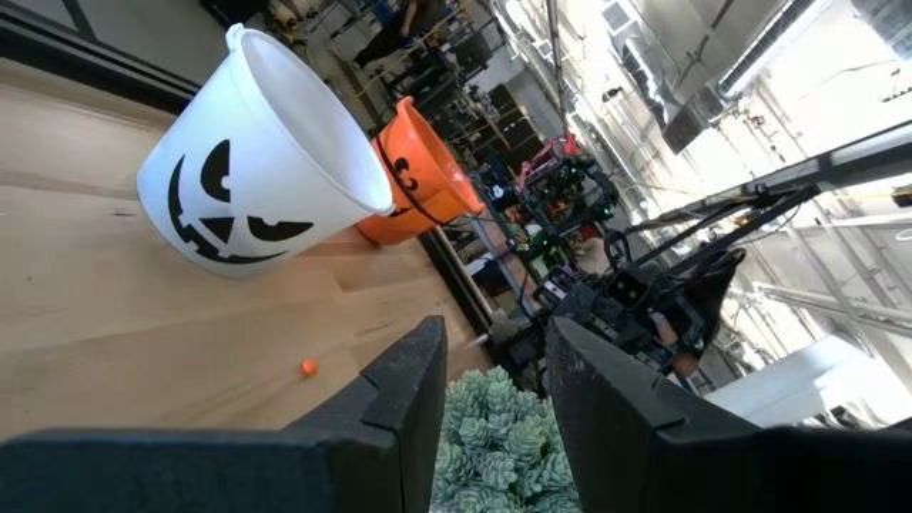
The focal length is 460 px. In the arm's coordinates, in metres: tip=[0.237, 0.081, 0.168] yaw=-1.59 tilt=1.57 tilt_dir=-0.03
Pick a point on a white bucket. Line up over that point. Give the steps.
White bucket: pixel (261, 177)
Spot straight below the gripper: below the picture
Error right in the picture ~ -0.080 m
Error up in the picture ~ 0.173 m
Picture right, in the arm's axes = (cos(yaw), sin(yaw)) = (cos(-1.59), sin(-1.59)) = (-0.019, -1.000)
Picture up, in the arm's axes = (-sin(yaw), cos(yaw)) = (1.000, -0.019)
Move = error right * picture right + error up * picture up = -0.080 * (-0.019, -1.000) + 0.173 * (1.000, -0.019) = (0.175, 0.077) m
Goal = tip + move = (0.237, 0.081) + (0.175, 0.077) = (0.412, 0.158) m
Distance to move = sqrt(0.175**2 + 0.077**2) = 0.191 m
Lined up already (within 0.02 m)? 0.191 >= 0.02, so no
